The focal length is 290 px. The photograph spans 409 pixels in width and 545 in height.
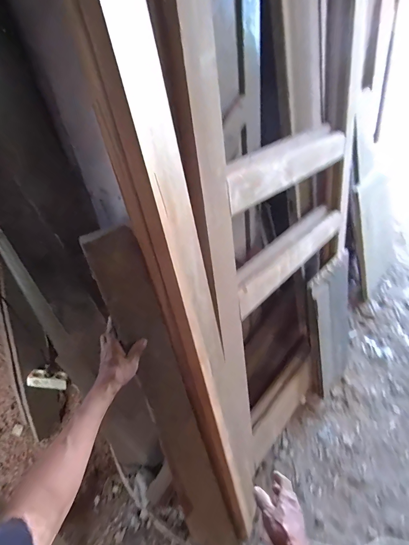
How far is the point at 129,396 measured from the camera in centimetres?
127.2

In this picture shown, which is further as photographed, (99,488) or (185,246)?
(99,488)

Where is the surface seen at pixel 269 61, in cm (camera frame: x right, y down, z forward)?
(22.3, -72.0, 100.2)

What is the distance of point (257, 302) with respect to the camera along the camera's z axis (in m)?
0.91

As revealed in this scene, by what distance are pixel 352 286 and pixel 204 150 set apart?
71.56 inches

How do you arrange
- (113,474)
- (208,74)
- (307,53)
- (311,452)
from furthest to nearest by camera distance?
1. (311,452)
2. (113,474)
3. (307,53)
4. (208,74)

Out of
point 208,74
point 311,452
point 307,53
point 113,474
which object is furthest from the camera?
point 311,452

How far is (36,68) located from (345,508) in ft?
5.69

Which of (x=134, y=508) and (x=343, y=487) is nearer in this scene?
(x=134, y=508)

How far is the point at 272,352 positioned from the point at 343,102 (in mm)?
1155

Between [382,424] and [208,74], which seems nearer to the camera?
[208,74]

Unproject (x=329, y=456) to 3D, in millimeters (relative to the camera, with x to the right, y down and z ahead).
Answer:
(565, 829, 1328)

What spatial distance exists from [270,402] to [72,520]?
873 millimetres

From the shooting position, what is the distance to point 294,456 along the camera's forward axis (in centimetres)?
132.5

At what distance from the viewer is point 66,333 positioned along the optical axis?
832mm

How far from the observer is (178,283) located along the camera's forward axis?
0.59 meters

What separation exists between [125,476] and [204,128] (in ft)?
4.26

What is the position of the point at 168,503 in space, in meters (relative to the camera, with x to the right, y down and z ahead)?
(-0.141, 0.904, 1.150)

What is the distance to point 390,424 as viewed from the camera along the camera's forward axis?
144.9 centimetres

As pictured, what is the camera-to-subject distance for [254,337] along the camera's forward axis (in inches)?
55.38

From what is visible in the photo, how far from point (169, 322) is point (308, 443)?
1.14 m

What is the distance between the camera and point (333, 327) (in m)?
1.49

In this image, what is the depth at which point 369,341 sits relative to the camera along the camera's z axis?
1768 mm
